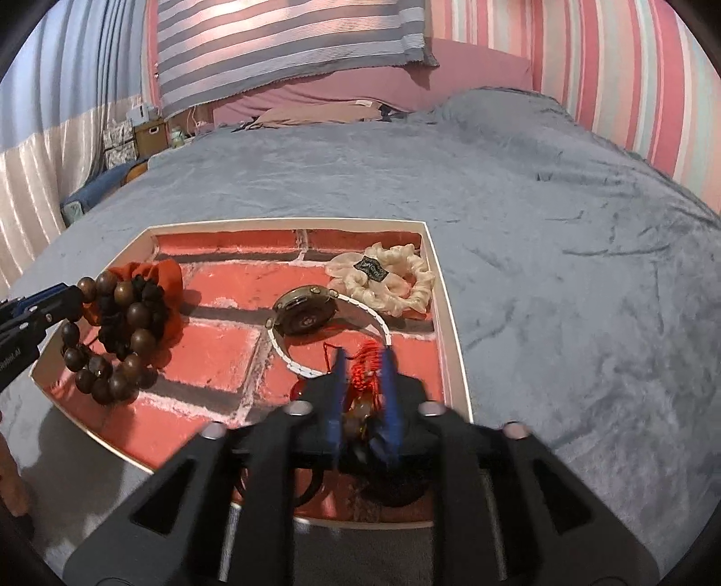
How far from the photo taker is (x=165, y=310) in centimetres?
18.0

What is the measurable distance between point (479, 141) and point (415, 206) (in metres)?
0.599

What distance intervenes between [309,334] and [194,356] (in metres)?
0.090

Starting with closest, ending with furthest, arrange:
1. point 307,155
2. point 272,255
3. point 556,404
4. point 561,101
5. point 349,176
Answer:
point 556,404
point 272,255
point 349,176
point 307,155
point 561,101

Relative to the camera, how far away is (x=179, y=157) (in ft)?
2.572

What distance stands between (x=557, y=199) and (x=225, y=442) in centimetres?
52.5

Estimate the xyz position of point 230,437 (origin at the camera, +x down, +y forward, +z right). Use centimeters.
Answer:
(4.2, 6.4, -3.7)

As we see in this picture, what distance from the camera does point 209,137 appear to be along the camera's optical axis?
109.9cm

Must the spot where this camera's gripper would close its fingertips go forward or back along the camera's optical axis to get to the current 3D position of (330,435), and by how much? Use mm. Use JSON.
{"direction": "back", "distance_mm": 60}

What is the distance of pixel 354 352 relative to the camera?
181mm

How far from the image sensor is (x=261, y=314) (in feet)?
0.682

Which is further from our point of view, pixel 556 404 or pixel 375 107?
pixel 375 107

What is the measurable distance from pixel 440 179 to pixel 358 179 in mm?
151

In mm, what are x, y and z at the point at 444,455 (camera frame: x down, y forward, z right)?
(42, 58, 21)

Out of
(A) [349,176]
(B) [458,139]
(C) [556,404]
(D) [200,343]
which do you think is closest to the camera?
(C) [556,404]

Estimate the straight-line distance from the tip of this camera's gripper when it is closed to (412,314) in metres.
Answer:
0.088

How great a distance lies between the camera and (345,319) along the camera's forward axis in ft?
0.667

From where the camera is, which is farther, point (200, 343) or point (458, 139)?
point (458, 139)

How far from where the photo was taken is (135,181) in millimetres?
632

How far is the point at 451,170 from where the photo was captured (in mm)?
518

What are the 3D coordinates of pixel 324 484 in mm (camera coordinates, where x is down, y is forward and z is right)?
(100, 115, -18)

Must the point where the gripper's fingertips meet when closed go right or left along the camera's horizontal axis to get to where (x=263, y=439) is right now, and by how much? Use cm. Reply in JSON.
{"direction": "left", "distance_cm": 2.7}

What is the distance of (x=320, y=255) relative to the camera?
26.9cm

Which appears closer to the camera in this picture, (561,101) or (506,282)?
(506,282)

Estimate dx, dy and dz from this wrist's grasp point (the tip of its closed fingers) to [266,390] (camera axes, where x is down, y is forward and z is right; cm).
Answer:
(2.7, 2.8, -5.9)

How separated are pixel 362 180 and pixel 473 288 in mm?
292

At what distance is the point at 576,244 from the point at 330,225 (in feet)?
1.010
